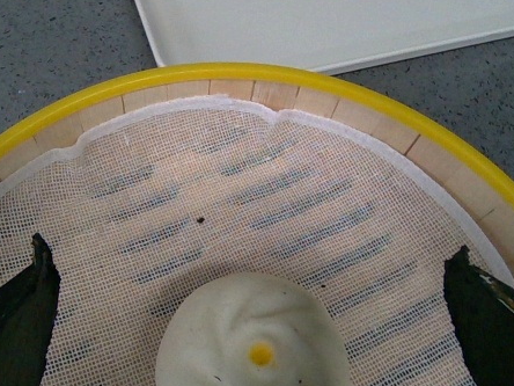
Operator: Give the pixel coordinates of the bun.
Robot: (x=254, y=376)
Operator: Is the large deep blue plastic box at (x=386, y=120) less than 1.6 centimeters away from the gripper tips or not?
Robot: I'd need a view that shows the large deep blue plastic box, and this one doesn't.
